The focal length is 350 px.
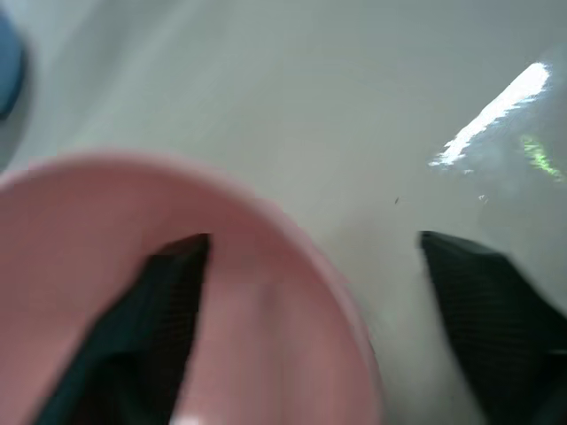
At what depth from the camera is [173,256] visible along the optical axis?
78mm

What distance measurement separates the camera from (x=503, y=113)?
0.133 m

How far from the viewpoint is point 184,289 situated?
75 mm

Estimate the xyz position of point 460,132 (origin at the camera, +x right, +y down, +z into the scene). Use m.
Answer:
(0.070, -0.033, 0.138)

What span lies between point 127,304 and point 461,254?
0.234ft

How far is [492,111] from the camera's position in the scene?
0.135 m

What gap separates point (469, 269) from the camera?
0.075 m

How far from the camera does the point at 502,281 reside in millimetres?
69

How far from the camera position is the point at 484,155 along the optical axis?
0.134 metres

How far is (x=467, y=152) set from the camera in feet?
0.448

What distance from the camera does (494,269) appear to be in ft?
0.235

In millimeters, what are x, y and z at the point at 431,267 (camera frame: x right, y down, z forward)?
(40, 15, 96)

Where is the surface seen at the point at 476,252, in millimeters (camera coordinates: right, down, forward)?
(43, 9, 77)
